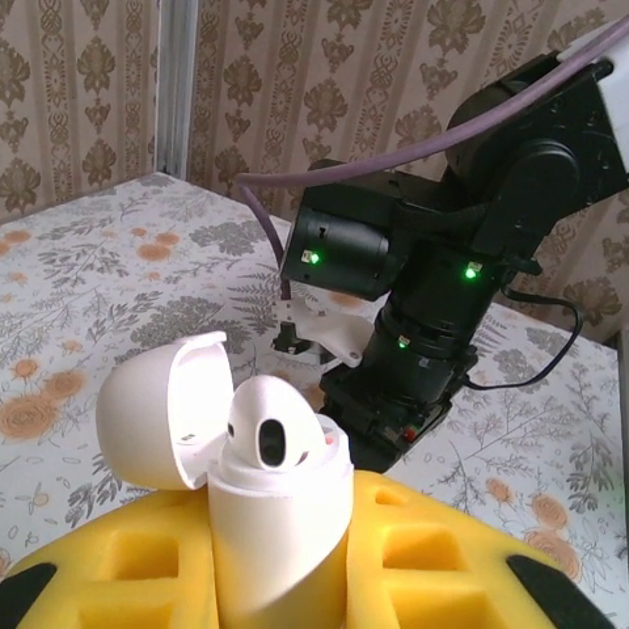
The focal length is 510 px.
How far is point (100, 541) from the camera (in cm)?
6.5
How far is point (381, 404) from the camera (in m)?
0.32
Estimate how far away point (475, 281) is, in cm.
27.3
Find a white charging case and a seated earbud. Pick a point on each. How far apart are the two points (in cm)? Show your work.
White charging case: at (273, 526), depth ≈ 6.4 cm
Seated earbud: at (273, 438), depth ≈ 6.8 cm
Offset in the image plane ≈ 1.0 cm
Depth offset = 6.8 - 6.4 = 0.4 cm
Distance = √(offset in the image plane² + depth offset²) = √(1.0² + 0.4²) = 1.1 cm
